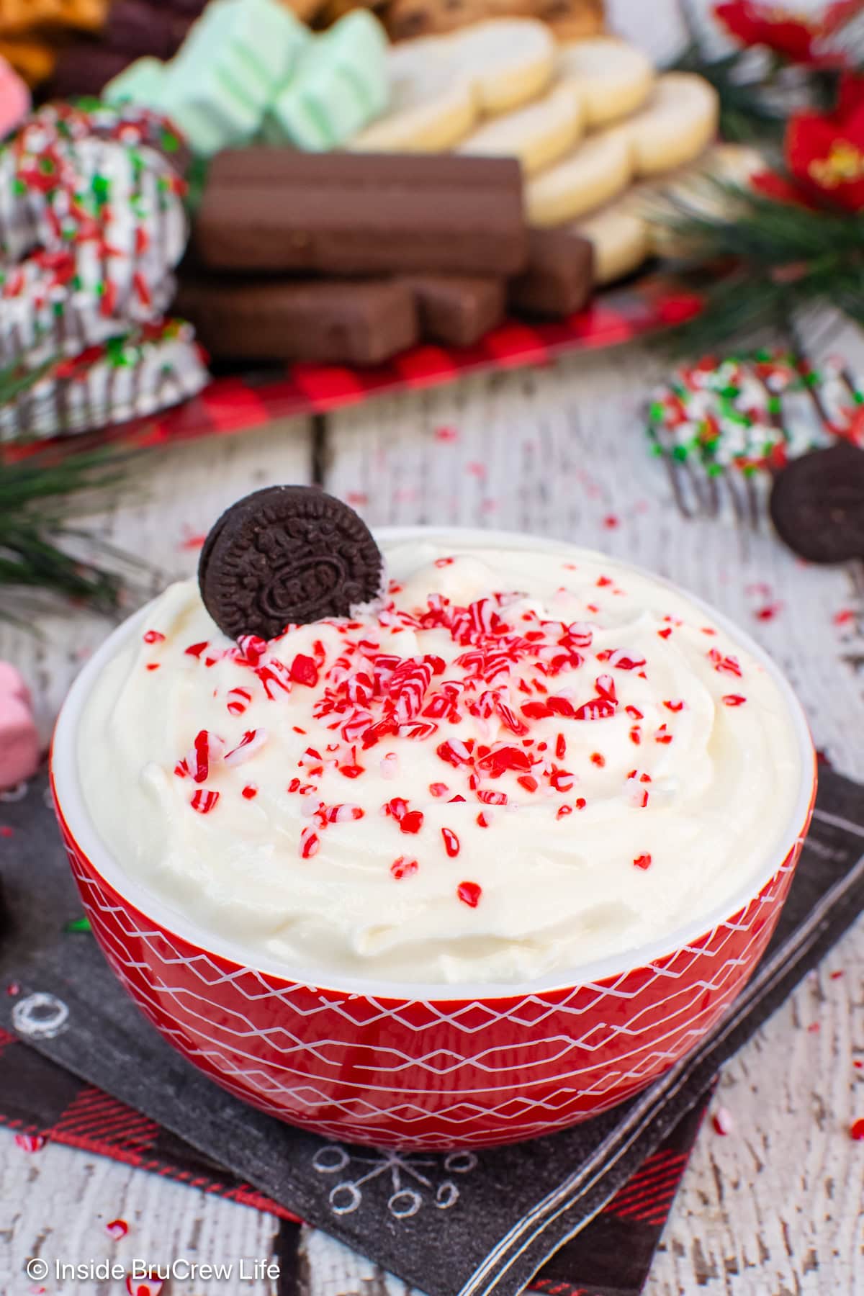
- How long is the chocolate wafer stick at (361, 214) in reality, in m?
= 0.095
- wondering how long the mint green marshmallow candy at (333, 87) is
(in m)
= 0.047
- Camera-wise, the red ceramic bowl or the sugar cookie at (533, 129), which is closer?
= red ceramic bowl
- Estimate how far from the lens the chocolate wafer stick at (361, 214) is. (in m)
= 0.587
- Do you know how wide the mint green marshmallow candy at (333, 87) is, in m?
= 0.029
